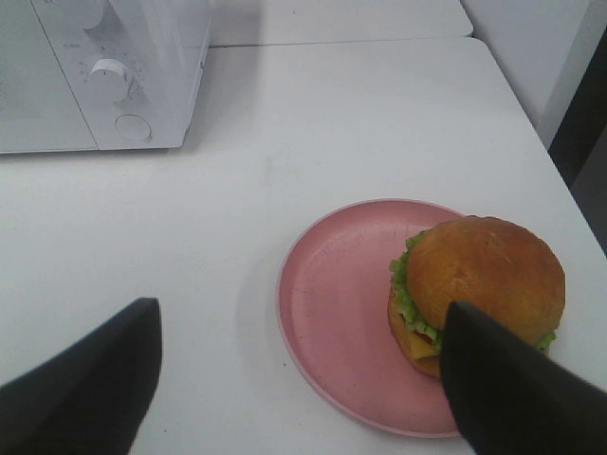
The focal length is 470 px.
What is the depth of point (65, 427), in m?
0.08
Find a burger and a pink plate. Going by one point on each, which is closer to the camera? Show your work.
Burger: at (479, 275), depth ≈ 28.3 cm
Pink plate: at (332, 285), depth ≈ 40.0 cm
Comparison: 28.3 < 40.0
Closer: burger
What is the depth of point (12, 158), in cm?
56.1
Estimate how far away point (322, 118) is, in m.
0.57
